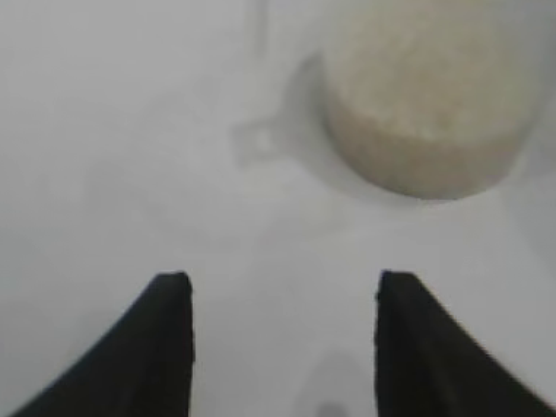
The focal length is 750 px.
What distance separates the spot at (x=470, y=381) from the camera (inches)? ~3.5 inches
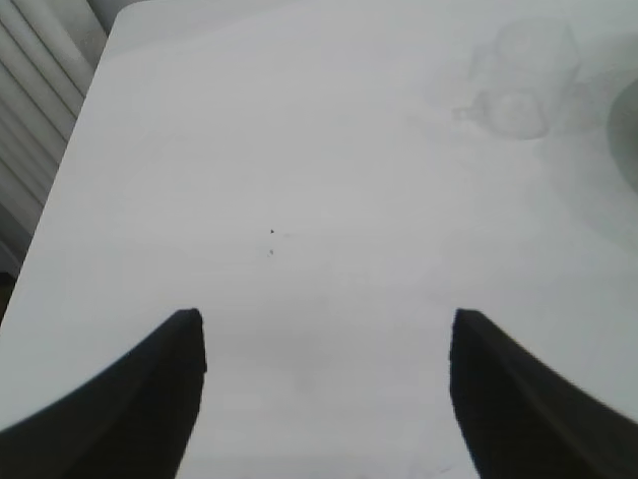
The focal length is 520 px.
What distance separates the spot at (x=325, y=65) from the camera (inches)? ~20.5 inches
